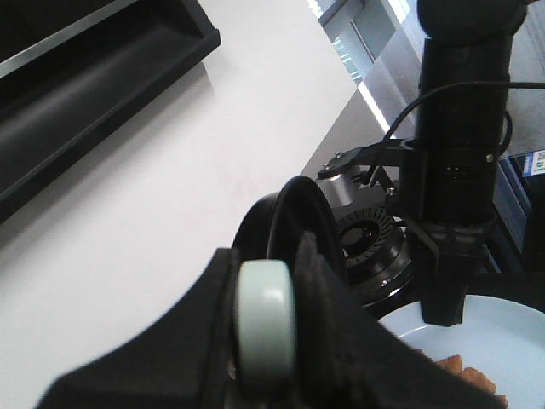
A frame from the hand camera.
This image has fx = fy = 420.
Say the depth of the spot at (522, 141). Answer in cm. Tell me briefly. 54.5 centimetres.
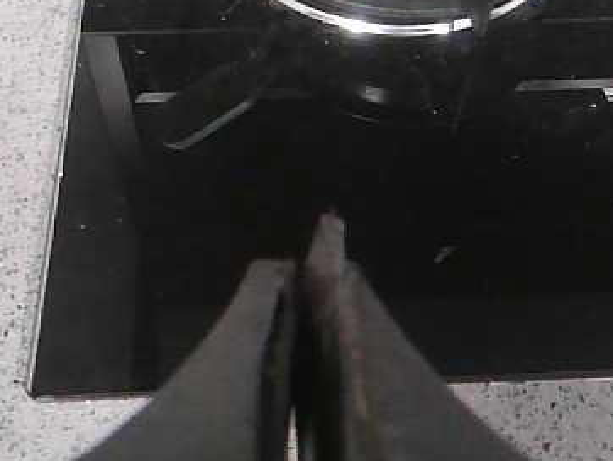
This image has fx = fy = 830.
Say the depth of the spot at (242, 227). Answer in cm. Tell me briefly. 32.0 centimetres.
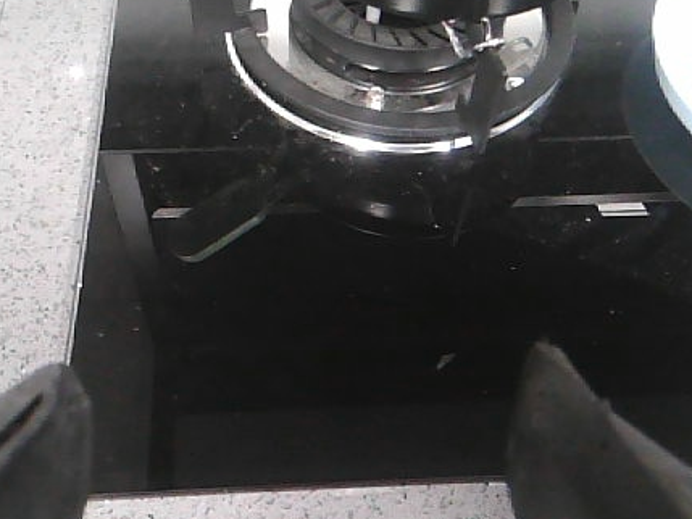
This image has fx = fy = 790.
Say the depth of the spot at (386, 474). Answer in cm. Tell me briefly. 28.9 centimetres.
